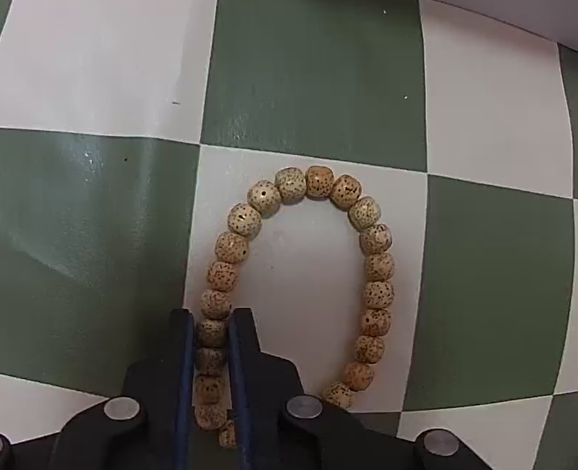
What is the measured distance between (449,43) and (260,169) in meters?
0.09

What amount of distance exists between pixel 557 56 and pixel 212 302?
0.18m

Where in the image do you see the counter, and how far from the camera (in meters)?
[89, 19], 0.122 meters

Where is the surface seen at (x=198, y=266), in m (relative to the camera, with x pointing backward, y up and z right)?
(-0.127, -0.009, -0.026)

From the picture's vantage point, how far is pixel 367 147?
5.47 inches

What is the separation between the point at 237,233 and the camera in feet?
0.41

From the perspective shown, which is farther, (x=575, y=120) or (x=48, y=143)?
(x=575, y=120)

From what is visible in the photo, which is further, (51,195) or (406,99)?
(406,99)

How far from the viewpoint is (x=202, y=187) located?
0.13 metres

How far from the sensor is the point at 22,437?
11.3cm

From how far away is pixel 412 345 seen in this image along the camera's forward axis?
0.460ft

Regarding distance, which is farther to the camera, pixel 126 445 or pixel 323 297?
pixel 323 297

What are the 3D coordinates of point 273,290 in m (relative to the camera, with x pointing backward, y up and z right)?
(-0.131, -0.017, -0.005)

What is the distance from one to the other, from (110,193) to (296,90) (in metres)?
0.07

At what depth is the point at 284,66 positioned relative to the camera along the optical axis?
0.14m

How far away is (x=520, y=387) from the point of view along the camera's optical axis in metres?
0.15

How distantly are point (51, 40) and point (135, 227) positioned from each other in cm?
6.9

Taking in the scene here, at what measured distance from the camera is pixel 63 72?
12.0 centimetres
